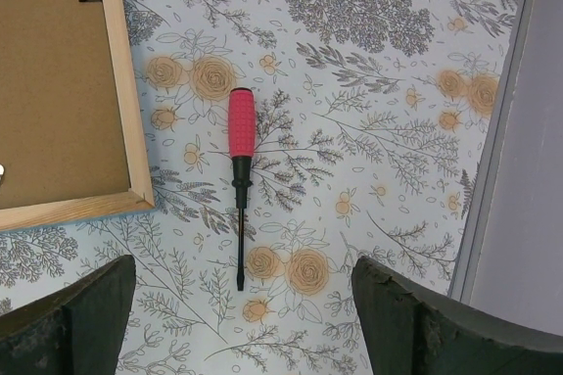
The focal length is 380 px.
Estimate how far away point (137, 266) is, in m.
0.296
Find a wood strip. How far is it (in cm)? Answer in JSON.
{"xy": [137, 145], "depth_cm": 28.4}
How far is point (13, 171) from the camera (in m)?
0.272
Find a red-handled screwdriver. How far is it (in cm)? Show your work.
Location: (242, 116)
Endpoints: (241, 88), (241, 290)
Span in pixels = 290 - 88 = 202 px
Physical span: about 16.2 cm
Depth = focal length * physical span / span in pixels = 380 * 16.2 / 202 = 30.5 cm
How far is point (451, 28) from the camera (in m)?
0.388
